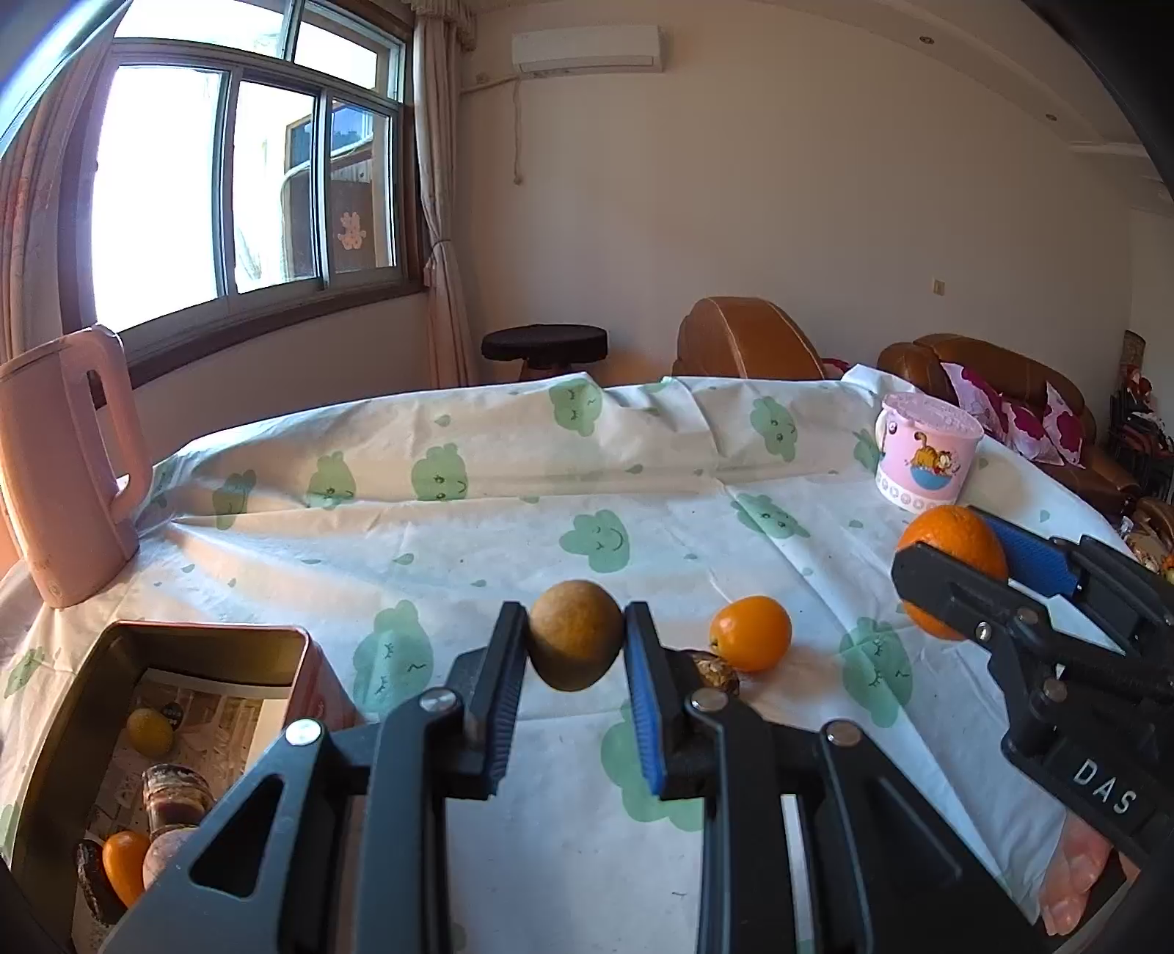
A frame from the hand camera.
Can you tell whether the small brown fruit is broader than 1 centimetre? Answer: yes
What distance separates the small brown fruit from the camera? Answer: 10.5 centimetres
Any idea how far the open tin box near (219, 641) is from the small brown fruit near (574, 634)? Answer: 17.2 centimetres
Need depth of the open tin box from the camera. Answer: 15.1 centimetres
